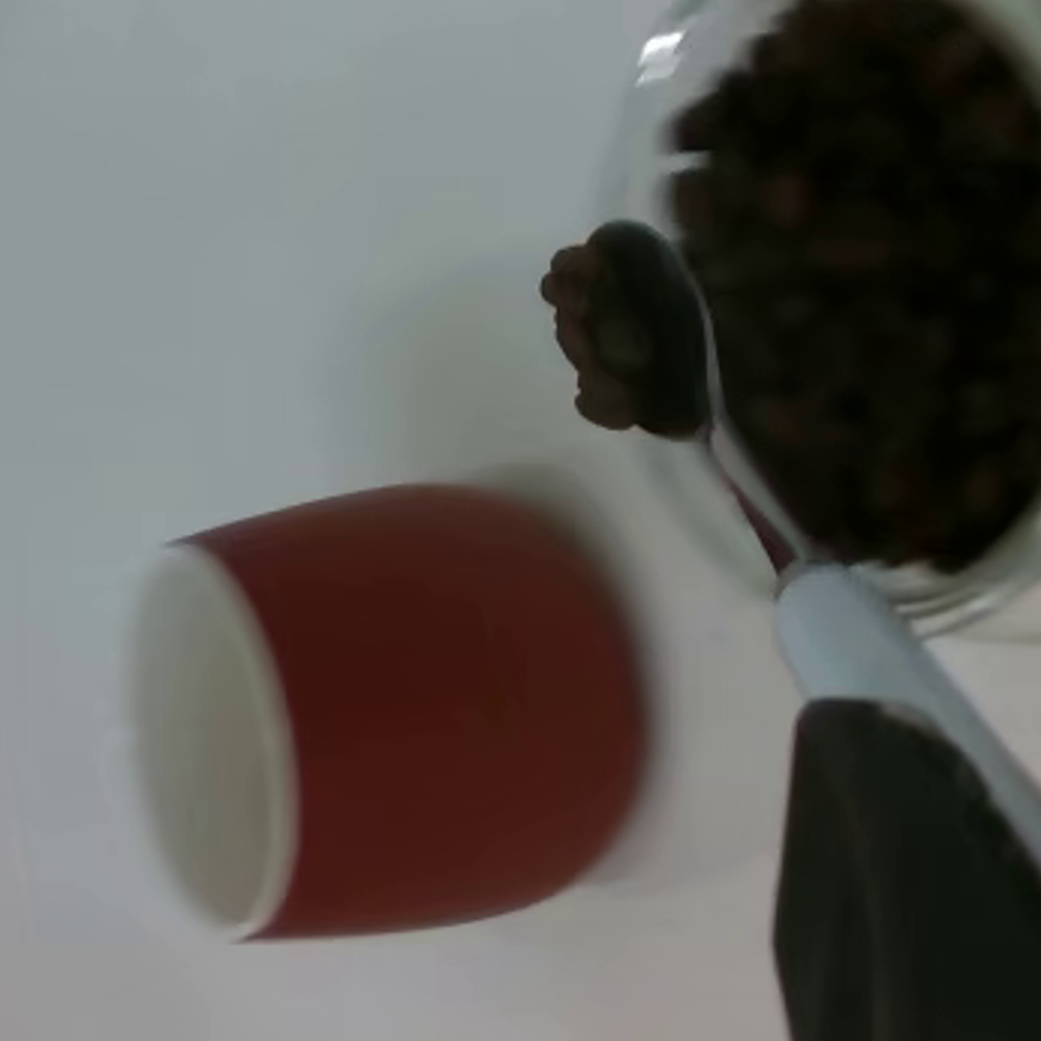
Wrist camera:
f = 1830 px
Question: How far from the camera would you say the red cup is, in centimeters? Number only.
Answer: 34.7

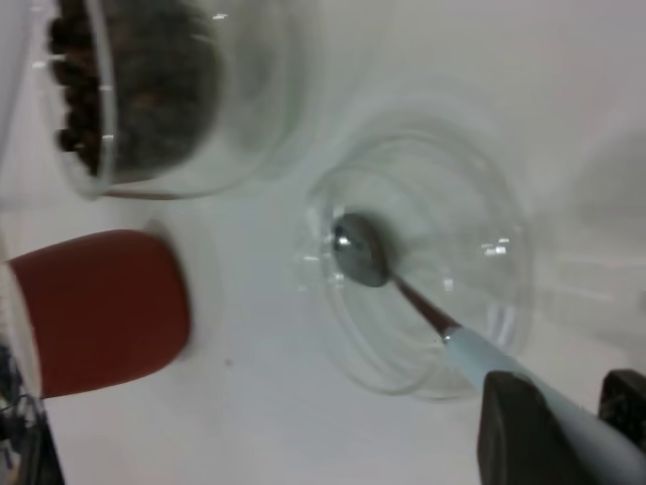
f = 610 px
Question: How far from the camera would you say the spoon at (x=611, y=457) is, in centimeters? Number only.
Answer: 9.9

